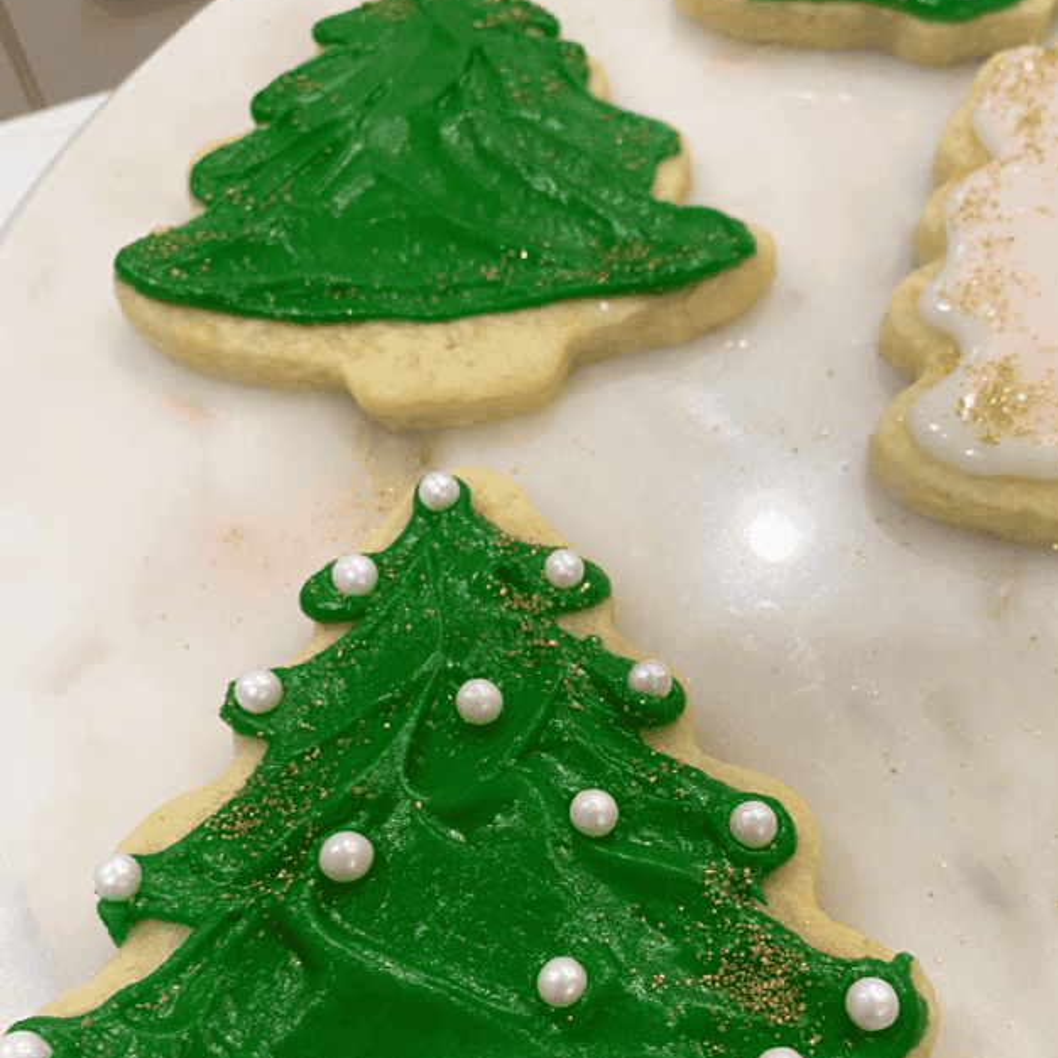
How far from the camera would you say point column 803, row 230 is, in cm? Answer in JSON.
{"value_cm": 23.1}
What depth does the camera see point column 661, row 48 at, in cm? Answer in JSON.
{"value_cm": 24.5}
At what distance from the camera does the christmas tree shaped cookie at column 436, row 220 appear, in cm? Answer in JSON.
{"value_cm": 22.1}
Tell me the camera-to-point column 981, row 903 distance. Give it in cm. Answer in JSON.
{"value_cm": 19.5}
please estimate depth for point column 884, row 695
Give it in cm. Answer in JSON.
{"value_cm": 20.4}
